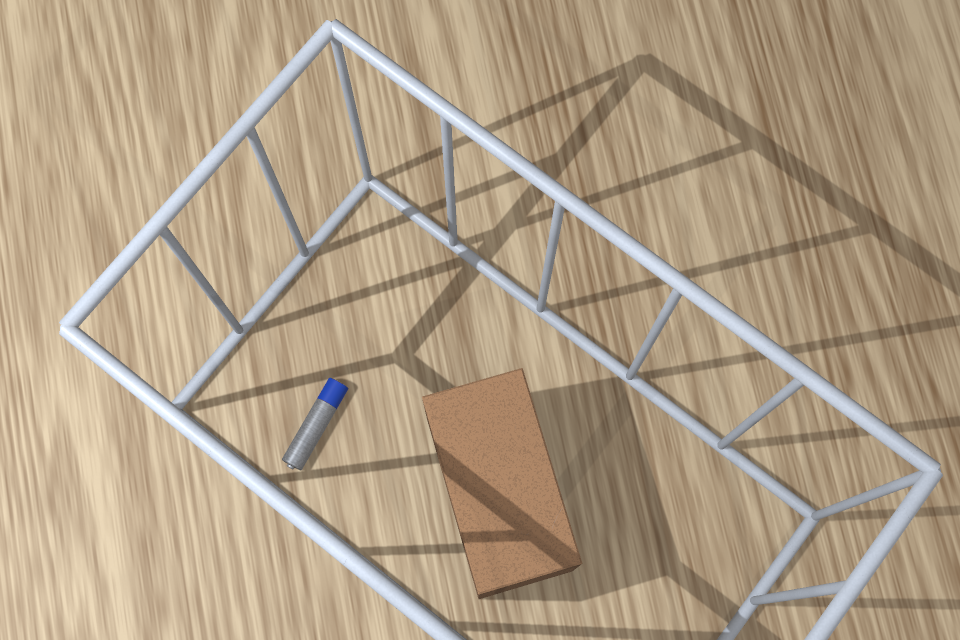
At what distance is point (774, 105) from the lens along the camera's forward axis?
660 millimetres

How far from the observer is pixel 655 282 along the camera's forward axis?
0.639 meters

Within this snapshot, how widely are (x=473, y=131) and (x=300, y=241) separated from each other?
163mm

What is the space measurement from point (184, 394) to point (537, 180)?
9.16 inches

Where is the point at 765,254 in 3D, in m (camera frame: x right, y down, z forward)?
(0.138, -0.032, 0.642)

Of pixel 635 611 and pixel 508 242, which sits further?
pixel 508 242

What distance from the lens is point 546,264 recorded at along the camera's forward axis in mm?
550

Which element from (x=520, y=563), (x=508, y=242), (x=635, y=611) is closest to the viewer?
(x=520, y=563)

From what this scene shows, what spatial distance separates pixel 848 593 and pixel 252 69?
39.1 cm

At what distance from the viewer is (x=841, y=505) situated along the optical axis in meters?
0.556

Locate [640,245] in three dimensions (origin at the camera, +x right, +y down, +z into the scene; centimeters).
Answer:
(5.6, -2.6, 46.3)

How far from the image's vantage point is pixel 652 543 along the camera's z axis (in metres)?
0.610

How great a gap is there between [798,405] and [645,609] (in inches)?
4.70

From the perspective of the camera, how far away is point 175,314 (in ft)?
2.083

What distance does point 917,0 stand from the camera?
674mm

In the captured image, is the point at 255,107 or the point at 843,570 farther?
the point at 843,570

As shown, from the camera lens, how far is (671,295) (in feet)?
1.559
